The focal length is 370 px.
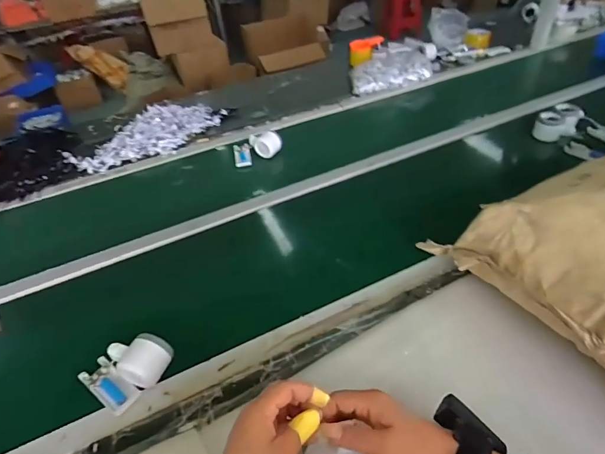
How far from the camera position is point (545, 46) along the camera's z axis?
1.325 m

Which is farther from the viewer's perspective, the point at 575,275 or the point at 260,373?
the point at 260,373

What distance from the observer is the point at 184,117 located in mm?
1137

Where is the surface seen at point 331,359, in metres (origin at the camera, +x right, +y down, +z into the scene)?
(0.042, 0.189, 0.523)

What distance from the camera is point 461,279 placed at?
0.593m

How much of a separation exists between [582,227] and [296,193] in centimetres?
59.0

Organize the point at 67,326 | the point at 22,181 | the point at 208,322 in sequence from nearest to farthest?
the point at 67,326 → the point at 208,322 → the point at 22,181

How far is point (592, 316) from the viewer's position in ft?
1.255

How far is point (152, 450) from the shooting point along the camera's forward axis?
448 mm

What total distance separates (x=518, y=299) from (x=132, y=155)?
963 mm

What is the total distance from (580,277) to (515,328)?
0.181 m

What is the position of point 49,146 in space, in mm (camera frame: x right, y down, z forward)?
(-747, -238, 1096)

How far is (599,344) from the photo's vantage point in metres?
0.381

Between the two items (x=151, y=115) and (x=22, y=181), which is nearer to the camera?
(x=22, y=181)

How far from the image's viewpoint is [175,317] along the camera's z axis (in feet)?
2.670

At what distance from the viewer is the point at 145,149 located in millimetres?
1010

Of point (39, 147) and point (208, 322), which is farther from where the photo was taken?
point (39, 147)

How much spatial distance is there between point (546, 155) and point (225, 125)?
0.903 metres

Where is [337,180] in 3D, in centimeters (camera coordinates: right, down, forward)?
(8.5, -11.2, 87.4)

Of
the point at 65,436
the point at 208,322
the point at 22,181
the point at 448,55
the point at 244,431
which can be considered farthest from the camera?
the point at 448,55

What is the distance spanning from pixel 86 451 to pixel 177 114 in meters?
0.932

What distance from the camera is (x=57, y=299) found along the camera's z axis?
0.702 meters

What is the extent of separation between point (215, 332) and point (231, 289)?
102 mm
